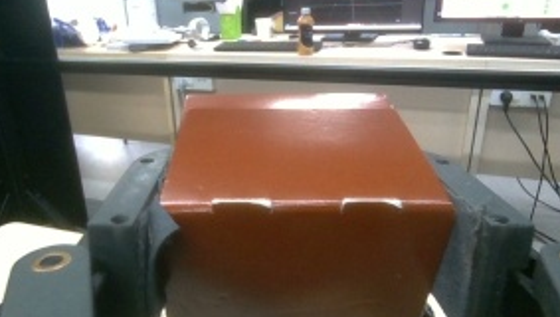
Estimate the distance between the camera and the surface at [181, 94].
Maybe 5.8 ft.

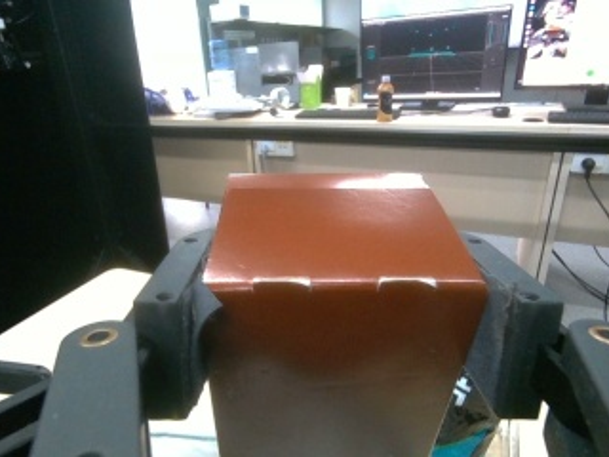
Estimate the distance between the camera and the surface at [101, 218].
Maybe 5.1 ft.

